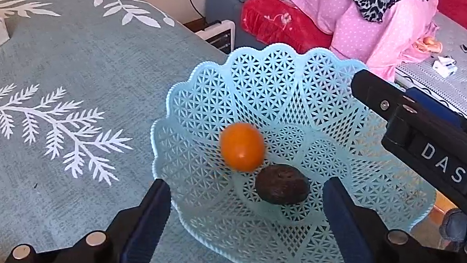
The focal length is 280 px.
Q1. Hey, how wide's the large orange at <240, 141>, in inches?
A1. 1.4 inches

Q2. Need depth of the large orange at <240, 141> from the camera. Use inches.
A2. 8.3 inches

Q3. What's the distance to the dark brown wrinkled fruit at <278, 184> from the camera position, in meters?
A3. 0.191 meters

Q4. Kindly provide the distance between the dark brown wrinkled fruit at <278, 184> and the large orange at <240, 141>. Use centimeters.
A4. 4.4 centimeters

